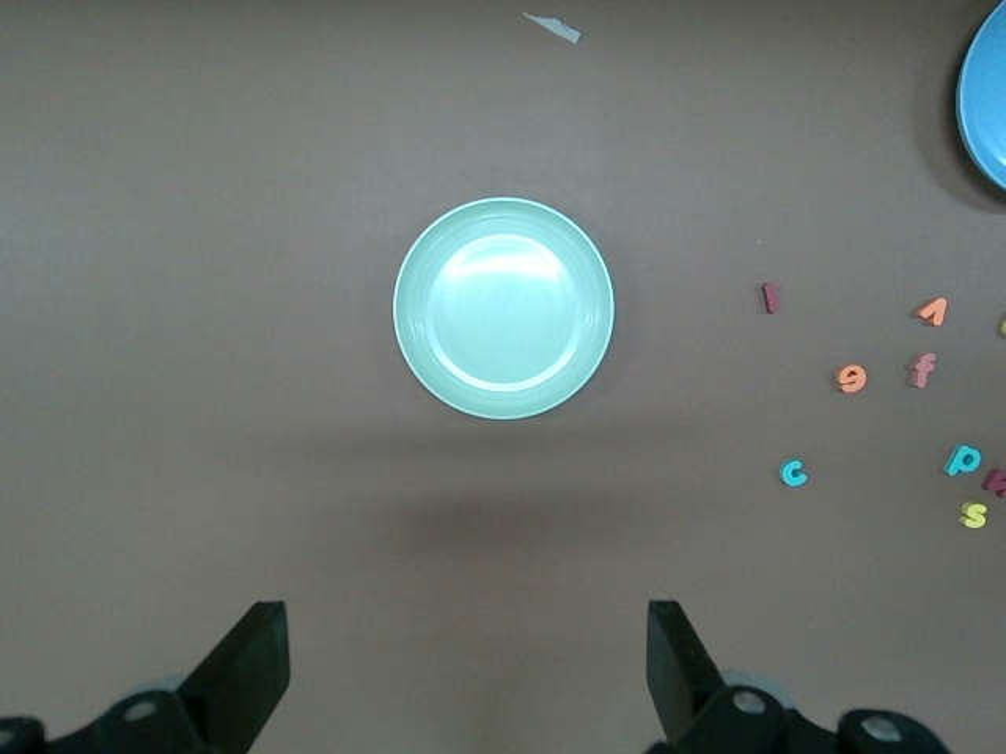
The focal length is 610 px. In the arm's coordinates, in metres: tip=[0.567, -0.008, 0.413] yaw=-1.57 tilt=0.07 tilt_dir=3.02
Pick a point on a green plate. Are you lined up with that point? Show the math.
Green plate: at (505, 299)
Going straight down, the gripper lands at: (500, 381)
Offset right in the picture ≈ 0.006 m
Offset up in the picture ≈ 0.076 m
Picture right, in the arm's axes = (cos(yaw), sin(yaw)) = (cos(-1.57), sin(-1.57)) = (0.001, -1.000)
Picture up, in the arm's axes = (-sin(yaw), cos(yaw)) = (1.000, 0.001)
Move = offset right × picture right + offset up × picture up = 0.006 × (0.001, -1.000) + 0.076 × (1.000, 0.001) = (0.076, -0.006) m
Target = tip + move = (0.567, -0.008) + (0.076, -0.006) = (0.643, -0.014) m
Length of the move = √(0.076² + (-0.006)²) = 0.076 m
Lined up (within 0.02 m)? 0.076 ≥ 0.02, so no
